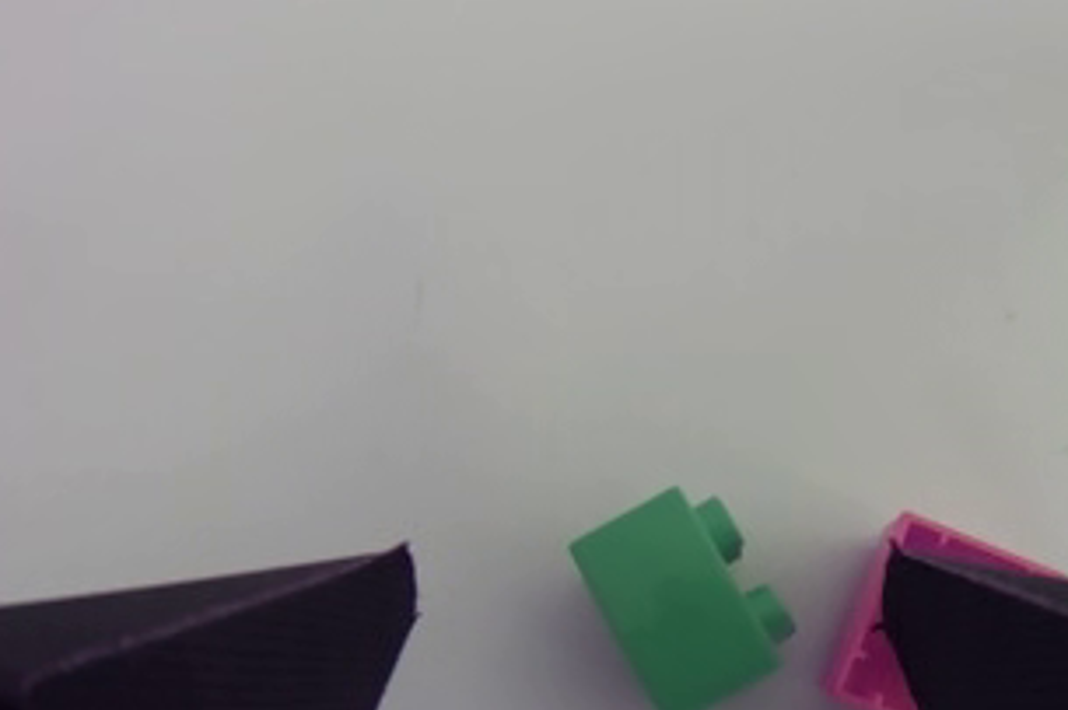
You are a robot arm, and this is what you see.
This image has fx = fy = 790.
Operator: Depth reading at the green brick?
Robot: The range from the camera to the green brick is 12 cm.
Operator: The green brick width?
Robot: The real-world width of the green brick is close to 2 cm.
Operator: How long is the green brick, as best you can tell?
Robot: Physically, the green brick is about 3 cm in length.
